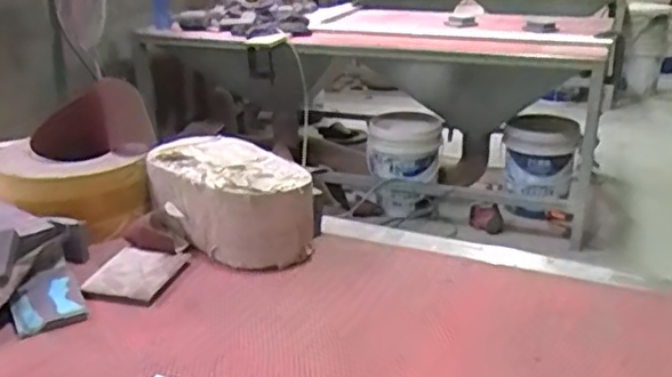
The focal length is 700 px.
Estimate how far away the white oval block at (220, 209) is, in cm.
108.6
